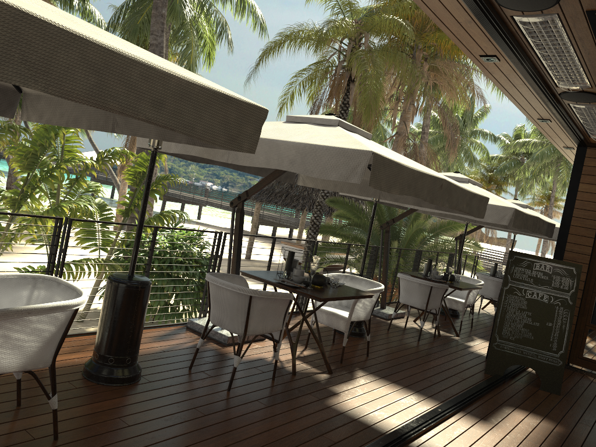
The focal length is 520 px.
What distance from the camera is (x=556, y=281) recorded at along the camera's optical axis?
578cm

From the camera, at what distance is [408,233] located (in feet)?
44.4

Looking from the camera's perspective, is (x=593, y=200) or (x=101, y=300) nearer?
(x=593, y=200)

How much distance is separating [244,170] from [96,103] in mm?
4030

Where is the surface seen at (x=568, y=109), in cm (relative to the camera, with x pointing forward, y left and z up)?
(544, -285, 110)

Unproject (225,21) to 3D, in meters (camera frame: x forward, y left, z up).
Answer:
(22.94, 3.22, 8.53)

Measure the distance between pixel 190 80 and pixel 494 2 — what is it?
2298 mm

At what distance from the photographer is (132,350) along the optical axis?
3618 mm

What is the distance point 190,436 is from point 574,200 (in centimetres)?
608

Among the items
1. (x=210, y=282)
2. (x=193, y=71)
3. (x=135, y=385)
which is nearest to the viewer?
(x=135, y=385)

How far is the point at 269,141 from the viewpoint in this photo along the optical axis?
3.61 meters

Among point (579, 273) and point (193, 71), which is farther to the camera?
point (193, 71)

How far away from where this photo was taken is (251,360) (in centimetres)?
461

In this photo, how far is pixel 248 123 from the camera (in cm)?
224

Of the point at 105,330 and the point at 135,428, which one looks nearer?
the point at 135,428

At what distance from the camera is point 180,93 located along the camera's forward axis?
6.30 feet

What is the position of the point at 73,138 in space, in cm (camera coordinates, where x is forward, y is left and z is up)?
(1048, 457, 153)

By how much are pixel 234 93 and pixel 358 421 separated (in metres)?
2.63

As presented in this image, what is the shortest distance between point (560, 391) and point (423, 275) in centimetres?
246

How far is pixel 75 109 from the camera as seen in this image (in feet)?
10.8

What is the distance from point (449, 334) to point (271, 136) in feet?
16.2

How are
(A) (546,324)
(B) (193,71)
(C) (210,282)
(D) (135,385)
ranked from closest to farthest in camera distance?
(D) (135,385), (C) (210,282), (A) (546,324), (B) (193,71)

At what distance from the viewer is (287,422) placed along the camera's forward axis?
11.5ft
